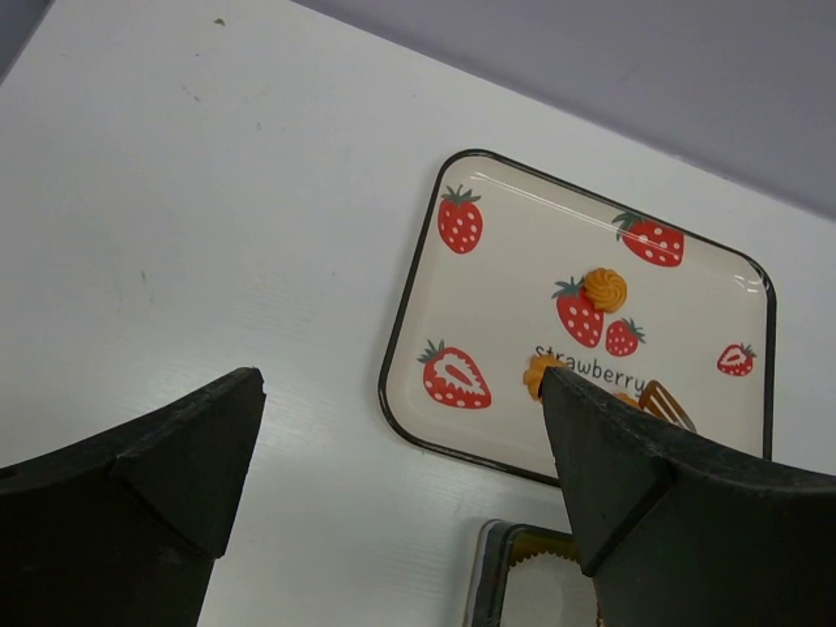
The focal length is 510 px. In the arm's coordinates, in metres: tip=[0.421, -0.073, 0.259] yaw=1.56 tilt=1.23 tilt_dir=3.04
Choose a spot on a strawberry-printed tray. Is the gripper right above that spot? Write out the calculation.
Strawberry-printed tray: at (503, 290)
Going straight down, the gripper lands at: (330, 448)
Offset right in the image ≈ 0.139 m
Offset up in the image ≈ 0.133 m
Image right, in the arm's axes = (cos(yaw), sin(yaw)) = (cos(1.56), sin(1.56)) = (0.011, 1.000)
Image up, in the arm's axes = (-sin(yaw), cos(yaw)) = (-1.000, 0.011)
Move = offset right * image right + offset up * image up = 0.139 * (0.011, 1.000) + 0.133 * (-1.000, 0.011) = (-0.131, 0.140) m
Target = tip + move = (0.421, -0.073) + (-0.131, 0.140) = (0.290, 0.067) m
Length of the move = sqrt((-0.131)^2 + 0.140^2) = 0.192 m
Lined up (within 0.02 m)? 0.192 >= 0.02, so no
